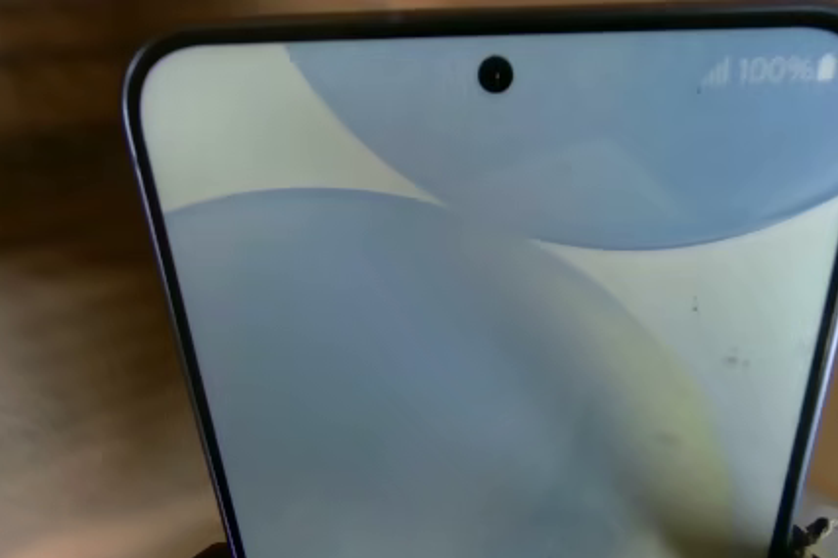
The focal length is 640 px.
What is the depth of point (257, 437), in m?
0.078
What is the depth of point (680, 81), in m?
0.060
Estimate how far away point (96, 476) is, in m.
0.127
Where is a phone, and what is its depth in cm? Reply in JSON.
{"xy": [506, 212], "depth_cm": 6.6}
